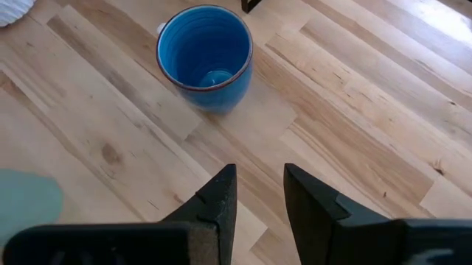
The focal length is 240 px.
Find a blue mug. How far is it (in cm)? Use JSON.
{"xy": [207, 54], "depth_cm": 27.9}
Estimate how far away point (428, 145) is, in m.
0.286
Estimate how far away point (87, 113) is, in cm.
31.4
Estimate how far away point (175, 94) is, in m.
0.315
